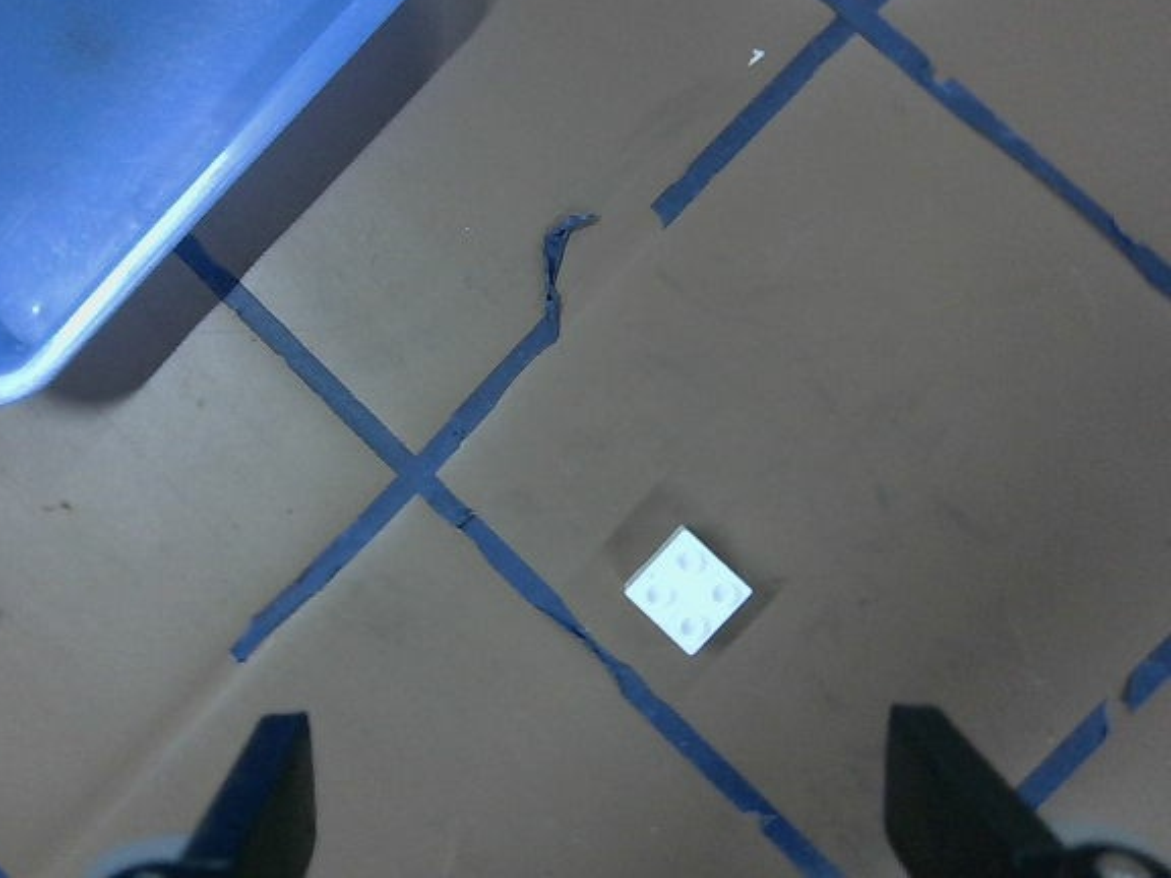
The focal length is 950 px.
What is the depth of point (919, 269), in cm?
34.1
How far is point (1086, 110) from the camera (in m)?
0.336
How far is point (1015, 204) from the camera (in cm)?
33.8
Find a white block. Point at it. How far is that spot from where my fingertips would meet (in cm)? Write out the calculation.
Where the fingertips would meet: at (594, 730), depth ≈ 16.0 cm
White block: at (686, 588), depth ≈ 33.6 cm
Ahead = object depth - fingertip depth = 33.6 - 16.0 = 17.6 cm
Right of the fingertips ≈ 4.6 cm
Down from the fingertips ≈ 1.3 cm
Total distance = √(ahead² + right² + down²) = √(17.6² + 4.6² + 1.3²) = 18.2 cm
